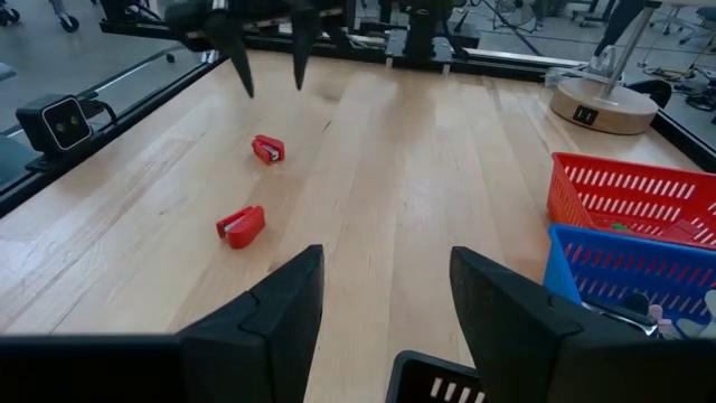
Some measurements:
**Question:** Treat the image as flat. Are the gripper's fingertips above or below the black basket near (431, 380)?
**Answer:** above

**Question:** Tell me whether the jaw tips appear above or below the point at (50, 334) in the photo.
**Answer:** above

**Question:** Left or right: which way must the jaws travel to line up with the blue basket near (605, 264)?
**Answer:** right

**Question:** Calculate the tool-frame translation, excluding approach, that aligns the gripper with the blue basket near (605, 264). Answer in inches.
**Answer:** right: 6.6 in and down: 3.1 in

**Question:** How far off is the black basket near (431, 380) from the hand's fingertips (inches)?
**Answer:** 3.7 in

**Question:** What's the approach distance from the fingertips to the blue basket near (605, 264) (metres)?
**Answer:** 0.129 m

